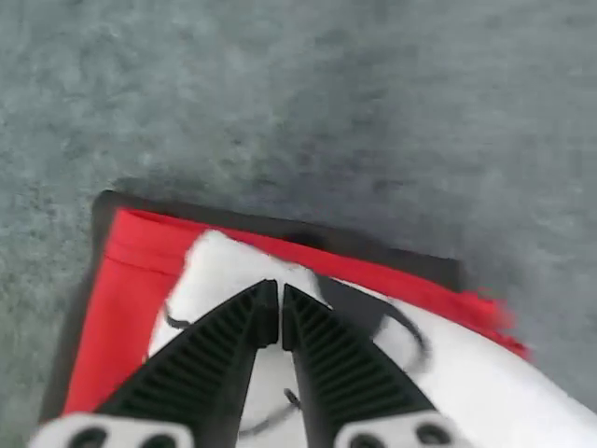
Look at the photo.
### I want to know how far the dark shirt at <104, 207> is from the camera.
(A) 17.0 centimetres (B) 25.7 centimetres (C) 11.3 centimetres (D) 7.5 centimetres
(A)

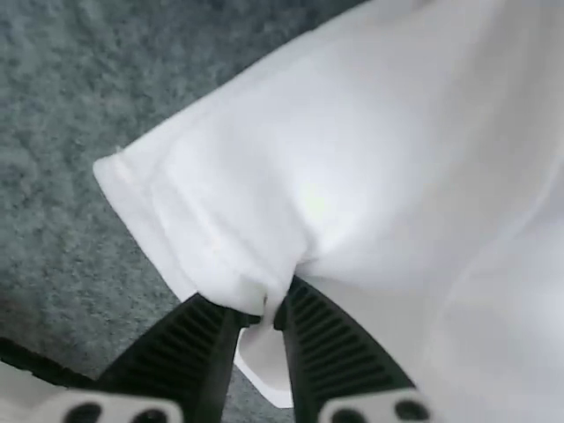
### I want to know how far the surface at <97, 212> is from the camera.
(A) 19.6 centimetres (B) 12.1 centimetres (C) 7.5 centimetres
(B)

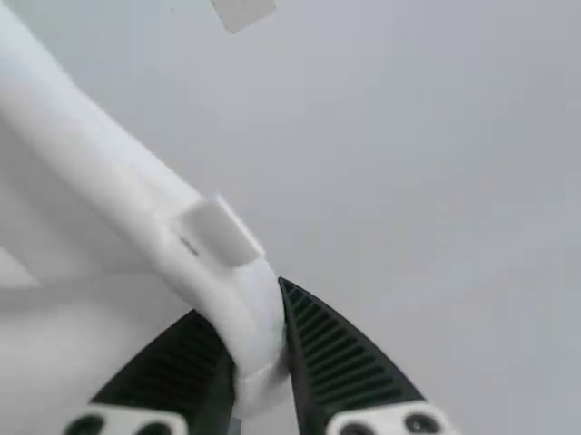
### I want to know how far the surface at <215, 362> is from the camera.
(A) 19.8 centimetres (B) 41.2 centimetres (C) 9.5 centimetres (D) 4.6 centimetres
(C)

